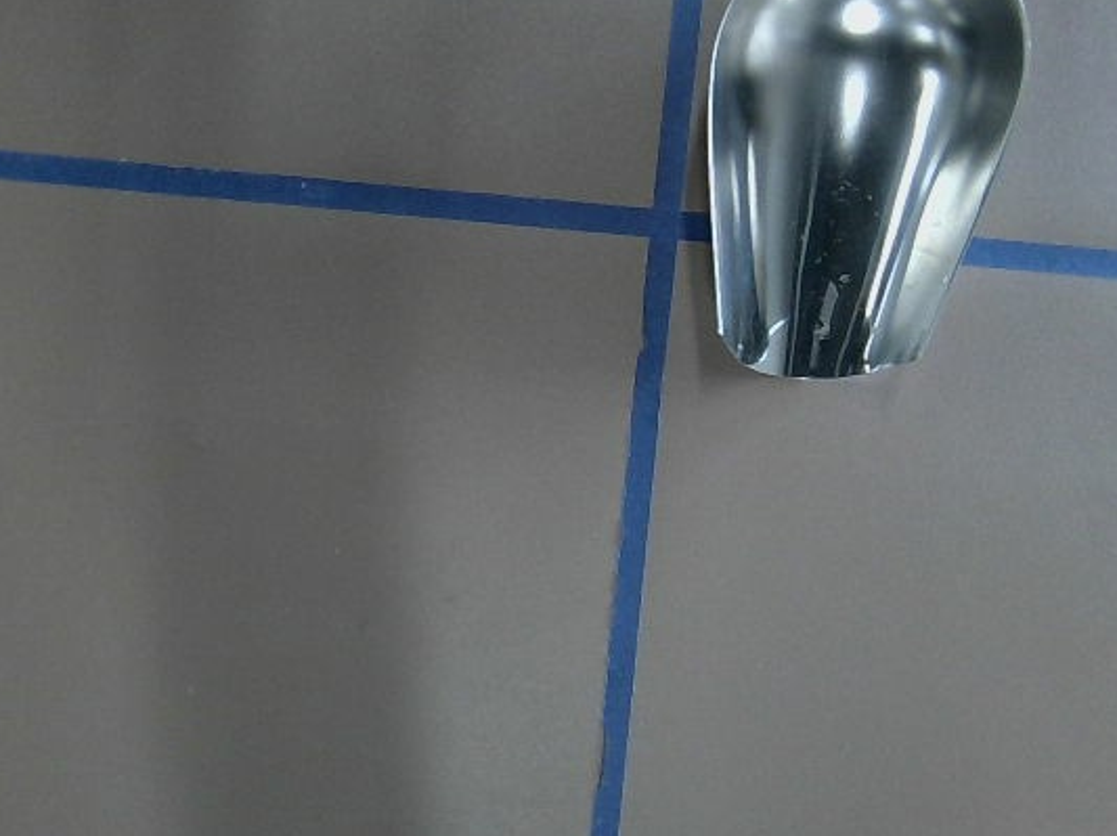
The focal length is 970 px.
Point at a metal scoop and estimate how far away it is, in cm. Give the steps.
Location: (868, 53)
Endpoints: (710, 92), (992, 175)
Span in the image = sqrt((992 - 710)^2 + (175 - 92)^2) = 294 px
True span ≈ 9.4 cm
Depth = focal length * true span / span in the image = 970 * 9.4 / 294 = 31.0 cm
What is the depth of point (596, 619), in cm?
34.6
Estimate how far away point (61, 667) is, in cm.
34.3
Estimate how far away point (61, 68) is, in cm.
33.1
